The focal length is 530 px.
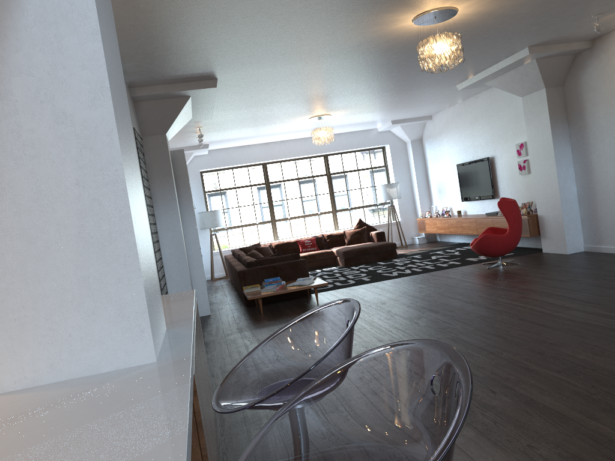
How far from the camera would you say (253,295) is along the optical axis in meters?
7.13

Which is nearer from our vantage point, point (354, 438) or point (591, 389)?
point (354, 438)

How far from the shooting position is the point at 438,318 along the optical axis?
17.8ft

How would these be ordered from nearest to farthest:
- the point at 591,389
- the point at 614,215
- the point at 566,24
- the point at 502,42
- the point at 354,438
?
the point at 354,438
the point at 591,389
the point at 566,24
the point at 502,42
the point at 614,215

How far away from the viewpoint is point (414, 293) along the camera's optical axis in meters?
6.90

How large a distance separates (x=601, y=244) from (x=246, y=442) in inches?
263

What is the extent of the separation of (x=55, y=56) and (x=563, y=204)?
7885mm

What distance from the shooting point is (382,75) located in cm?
752

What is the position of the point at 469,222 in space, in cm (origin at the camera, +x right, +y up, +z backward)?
(322, 15, -1060)

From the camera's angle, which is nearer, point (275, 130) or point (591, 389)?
point (591, 389)

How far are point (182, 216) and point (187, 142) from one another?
3.62 metres

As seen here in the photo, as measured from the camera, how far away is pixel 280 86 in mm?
7221

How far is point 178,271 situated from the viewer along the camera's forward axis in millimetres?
6969

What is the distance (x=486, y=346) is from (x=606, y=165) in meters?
4.63

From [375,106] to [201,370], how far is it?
820cm

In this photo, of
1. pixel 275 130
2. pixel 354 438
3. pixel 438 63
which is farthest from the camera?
pixel 275 130

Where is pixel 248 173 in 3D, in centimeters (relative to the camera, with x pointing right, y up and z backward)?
(-143, 140, -1299)

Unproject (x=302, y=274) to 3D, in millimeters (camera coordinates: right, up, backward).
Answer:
(-68, -656, -8020)

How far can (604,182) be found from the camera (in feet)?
24.8

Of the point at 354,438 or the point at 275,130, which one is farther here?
the point at 275,130

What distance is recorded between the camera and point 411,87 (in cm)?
874

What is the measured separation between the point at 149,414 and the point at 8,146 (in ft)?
3.46

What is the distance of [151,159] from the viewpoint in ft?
22.6
